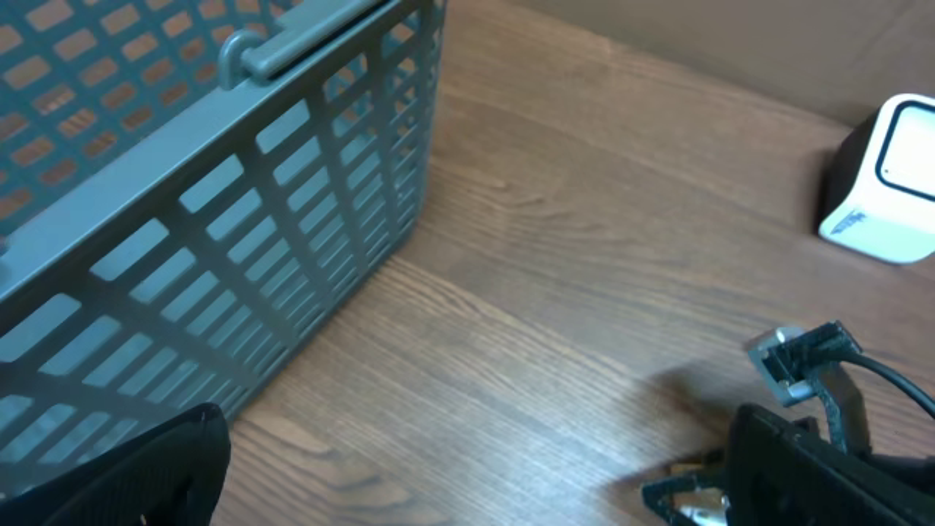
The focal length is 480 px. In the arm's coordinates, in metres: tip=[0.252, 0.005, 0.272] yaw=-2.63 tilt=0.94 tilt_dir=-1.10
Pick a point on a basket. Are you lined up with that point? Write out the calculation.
Basket: at (180, 269)
Spot straight below the gripper: (442, 487)
Gap right in the picture ~ -0.112 m
Gap up in the picture ~ 0.071 m
Picture right, in the arm's axes = (cos(yaw), sin(yaw)) = (cos(-2.63), sin(-2.63)) = (-0.872, -0.490)
Picture up, in the arm's axes = (-sin(yaw), cos(yaw)) = (0.490, -0.872)
Move = gap right * picture right + gap up * picture up = -0.112 * (-0.872, -0.490) + 0.071 * (0.490, -0.872) = (0.132, -0.007) m
Target = tip + move = (0.252, 0.005) + (0.132, -0.007) = (0.384, -0.002) m
Length of the move = sqrt(0.132**2 + (-0.007)**2) = 0.132 m
Lined up (within 0.02 m)? 0.132 >= 0.02, so no
